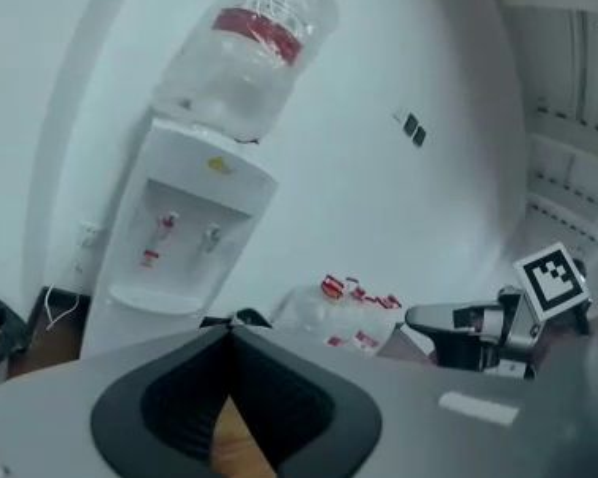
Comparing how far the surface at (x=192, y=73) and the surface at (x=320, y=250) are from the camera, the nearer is the surface at (x=192, y=73).
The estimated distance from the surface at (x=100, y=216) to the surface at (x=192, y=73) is 54.4 centimeters.
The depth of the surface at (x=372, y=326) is 148.7 centimeters.
